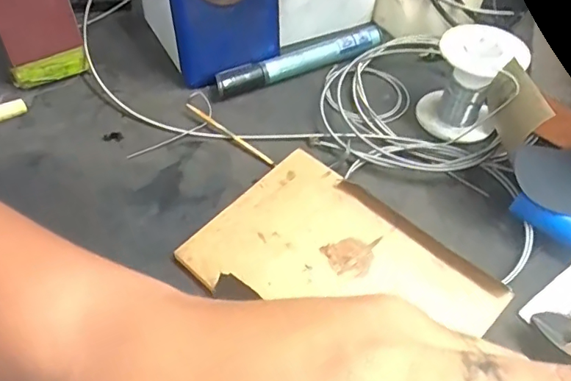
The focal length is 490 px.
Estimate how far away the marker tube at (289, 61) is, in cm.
37.8
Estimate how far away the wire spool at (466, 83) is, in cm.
32.5
